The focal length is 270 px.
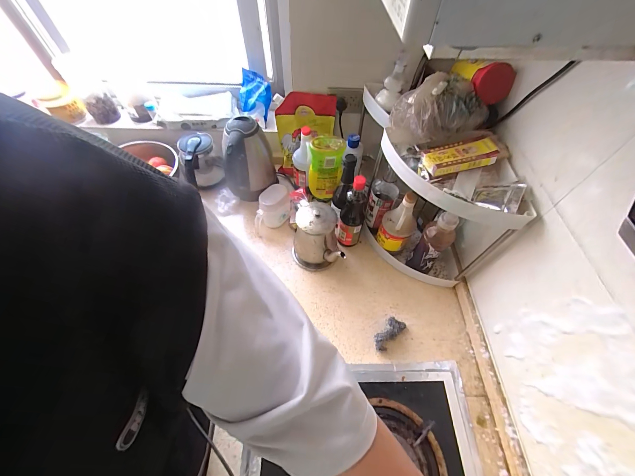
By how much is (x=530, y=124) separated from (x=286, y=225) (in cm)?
62.1

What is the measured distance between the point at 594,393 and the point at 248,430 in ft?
1.58

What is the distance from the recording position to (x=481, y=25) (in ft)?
0.85

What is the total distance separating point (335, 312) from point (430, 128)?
0.48m

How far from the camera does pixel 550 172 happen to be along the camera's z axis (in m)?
0.46

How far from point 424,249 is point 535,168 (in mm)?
267

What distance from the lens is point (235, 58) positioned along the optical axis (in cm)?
86.2

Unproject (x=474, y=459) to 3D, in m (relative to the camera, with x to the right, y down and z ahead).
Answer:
(0.307, 0.433, 0.530)

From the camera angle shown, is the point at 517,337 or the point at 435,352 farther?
the point at 435,352

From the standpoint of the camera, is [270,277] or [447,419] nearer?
[270,277]

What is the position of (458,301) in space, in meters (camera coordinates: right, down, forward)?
(0.370, 0.166, 0.711)

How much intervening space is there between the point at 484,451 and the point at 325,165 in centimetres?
72.1

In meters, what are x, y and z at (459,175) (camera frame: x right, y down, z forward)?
(0.295, -0.129, 0.562)

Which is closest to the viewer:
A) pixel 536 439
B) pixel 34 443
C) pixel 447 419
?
pixel 34 443

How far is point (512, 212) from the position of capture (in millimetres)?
482

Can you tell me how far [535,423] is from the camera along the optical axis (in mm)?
487

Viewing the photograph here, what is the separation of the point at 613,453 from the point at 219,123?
110.5cm

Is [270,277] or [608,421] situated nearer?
[270,277]

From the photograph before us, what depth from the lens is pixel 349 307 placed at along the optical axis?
0.70 meters

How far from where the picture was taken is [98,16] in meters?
0.85

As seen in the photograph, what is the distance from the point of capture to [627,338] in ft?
1.15

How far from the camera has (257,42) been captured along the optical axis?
0.88m

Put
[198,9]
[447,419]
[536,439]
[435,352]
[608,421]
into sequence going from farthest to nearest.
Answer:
[198,9]
[435,352]
[447,419]
[536,439]
[608,421]
